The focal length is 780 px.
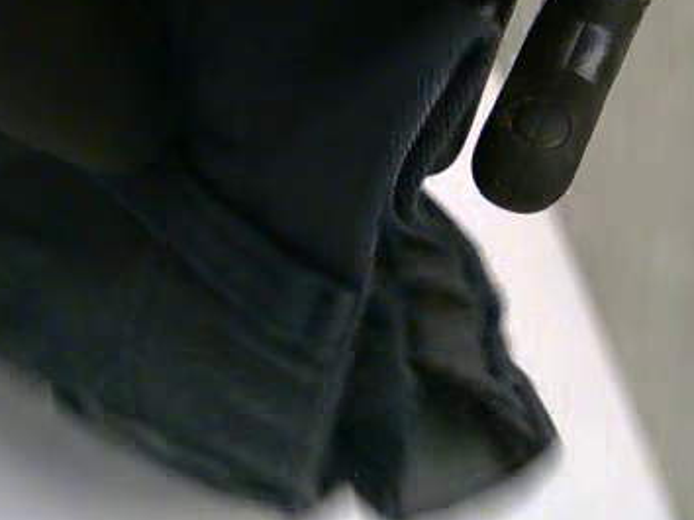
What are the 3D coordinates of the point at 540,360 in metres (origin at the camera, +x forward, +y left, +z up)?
(0.556, -0.133, -0.068)

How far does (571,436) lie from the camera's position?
56.9 cm

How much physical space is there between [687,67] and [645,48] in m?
0.03

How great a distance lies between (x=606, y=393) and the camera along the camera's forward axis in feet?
2.08

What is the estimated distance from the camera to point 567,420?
1.878 feet

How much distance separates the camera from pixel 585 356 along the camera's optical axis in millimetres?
620

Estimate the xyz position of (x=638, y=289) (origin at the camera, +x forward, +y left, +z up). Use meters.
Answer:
(0.653, -0.236, -0.022)

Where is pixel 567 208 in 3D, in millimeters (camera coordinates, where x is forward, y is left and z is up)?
(665, -184, 44)

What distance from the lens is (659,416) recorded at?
671mm

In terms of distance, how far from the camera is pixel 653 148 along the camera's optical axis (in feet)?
2.04

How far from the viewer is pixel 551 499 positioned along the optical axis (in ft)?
1.75

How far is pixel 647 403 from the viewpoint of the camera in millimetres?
672

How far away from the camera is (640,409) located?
67.6 cm

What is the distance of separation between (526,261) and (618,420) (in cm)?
16.1
